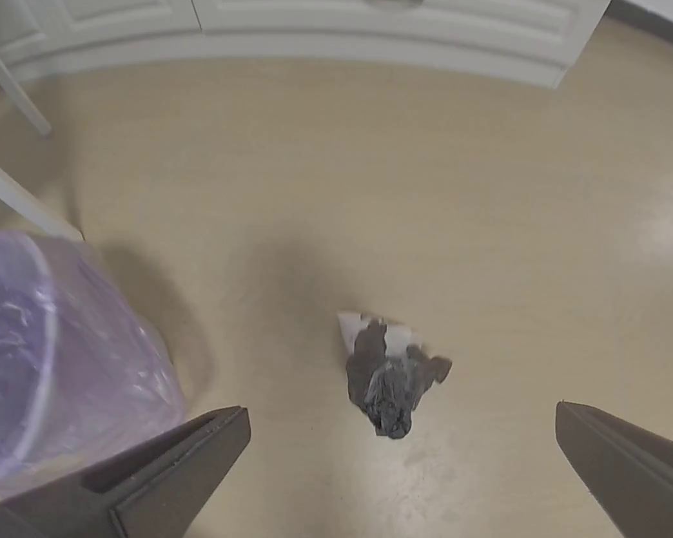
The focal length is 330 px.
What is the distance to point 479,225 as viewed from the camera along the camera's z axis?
49.3cm

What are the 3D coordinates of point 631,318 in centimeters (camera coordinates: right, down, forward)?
(47.9, 9.2, 41.8)

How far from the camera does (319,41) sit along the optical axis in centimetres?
61.6

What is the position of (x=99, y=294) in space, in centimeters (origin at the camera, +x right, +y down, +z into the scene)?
(-22.6, 2.6, 29.1)

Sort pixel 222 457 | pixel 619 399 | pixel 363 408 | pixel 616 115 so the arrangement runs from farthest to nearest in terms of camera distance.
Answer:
pixel 616 115
pixel 619 399
pixel 363 408
pixel 222 457

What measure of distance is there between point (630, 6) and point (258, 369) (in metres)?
1.512

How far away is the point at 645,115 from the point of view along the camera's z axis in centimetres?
57.5

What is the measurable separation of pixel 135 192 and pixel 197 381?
0.351m

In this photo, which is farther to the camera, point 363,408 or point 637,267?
point 637,267

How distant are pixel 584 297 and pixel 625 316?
88 millimetres

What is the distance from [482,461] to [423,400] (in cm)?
11.5

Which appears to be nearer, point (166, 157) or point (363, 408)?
point (363, 408)

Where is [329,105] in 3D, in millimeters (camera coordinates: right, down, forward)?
(-20, -310, 601)

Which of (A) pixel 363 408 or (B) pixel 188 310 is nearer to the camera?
(A) pixel 363 408

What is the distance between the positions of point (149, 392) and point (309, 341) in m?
0.212

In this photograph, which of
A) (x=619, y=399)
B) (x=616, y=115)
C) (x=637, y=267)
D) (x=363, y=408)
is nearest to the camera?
(x=363, y=408)

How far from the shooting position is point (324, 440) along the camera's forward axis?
40.6cm

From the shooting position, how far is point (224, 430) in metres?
0.086

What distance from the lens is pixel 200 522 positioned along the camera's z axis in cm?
37.5

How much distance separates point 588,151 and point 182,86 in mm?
879

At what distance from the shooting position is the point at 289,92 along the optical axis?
2.039 ft

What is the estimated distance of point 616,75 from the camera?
0.629m

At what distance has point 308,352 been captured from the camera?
44.7 centimetres
